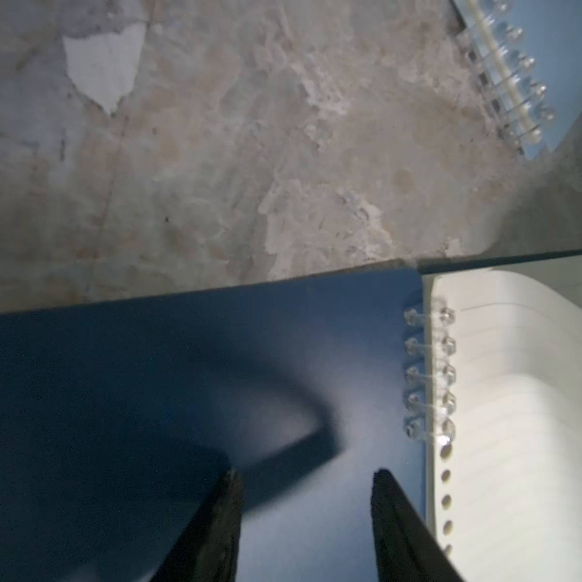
[request] Relative to where the navy notebook cover at (46, 435) is, is the cream notebook at (554, 495) closer to the lens or farther from it?
[reply] farther
[request] Relative to the navy notebook cover at (46, 435), which way is the cream notebook at (554, 495) in the photo: right or left?
[reply] right
